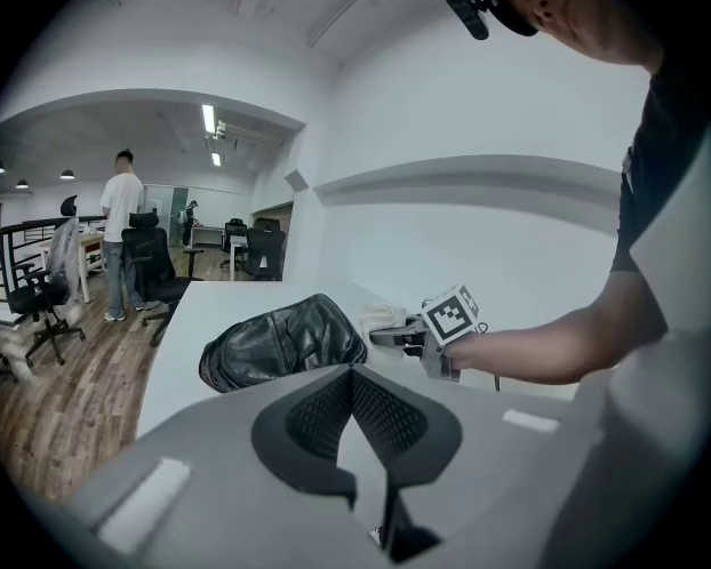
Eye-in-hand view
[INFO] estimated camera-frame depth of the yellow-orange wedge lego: Yellow-orange wedge lego not visible.
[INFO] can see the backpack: 1.
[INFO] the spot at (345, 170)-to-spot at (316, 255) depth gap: 64 cm.
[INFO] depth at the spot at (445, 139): 57 cm.
